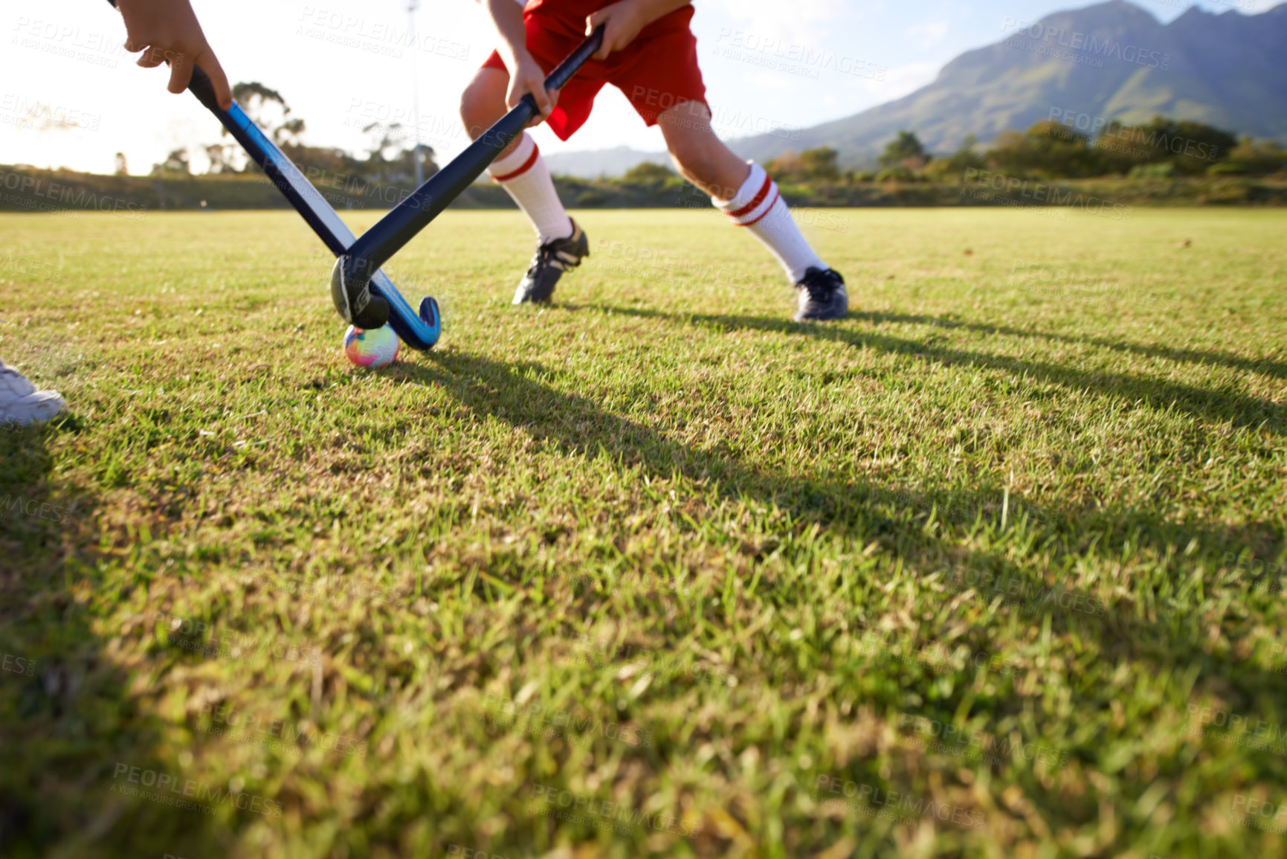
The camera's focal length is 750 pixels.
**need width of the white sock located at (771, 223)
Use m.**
Close to 0.10 m.

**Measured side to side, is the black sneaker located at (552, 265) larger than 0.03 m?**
yes

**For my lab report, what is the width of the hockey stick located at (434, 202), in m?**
About 0.05 m, judging by the image.

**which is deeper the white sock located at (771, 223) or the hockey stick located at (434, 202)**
That's the white sock.

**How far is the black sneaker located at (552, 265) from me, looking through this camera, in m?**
Somewhere near 1.86 m.

